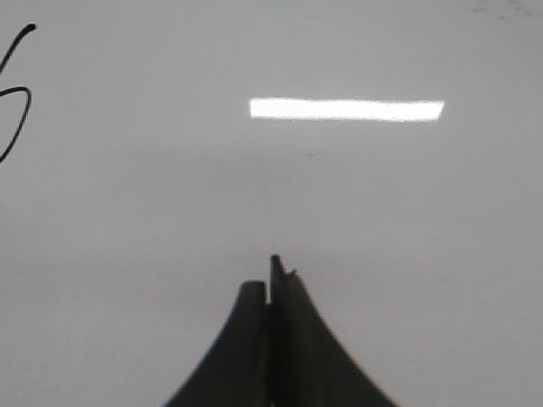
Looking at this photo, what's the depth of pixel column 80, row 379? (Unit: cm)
Approximately 38.1 cm.
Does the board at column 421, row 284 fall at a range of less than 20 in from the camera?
Yes.
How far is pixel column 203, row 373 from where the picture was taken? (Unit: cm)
Approximately 8.1 cm.
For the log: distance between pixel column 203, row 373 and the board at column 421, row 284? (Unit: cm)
Approximately 30.4 cm.
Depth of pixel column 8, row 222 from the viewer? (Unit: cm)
Approximately 37.1 cm.
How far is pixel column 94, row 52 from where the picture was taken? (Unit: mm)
Approximately 357 mm.
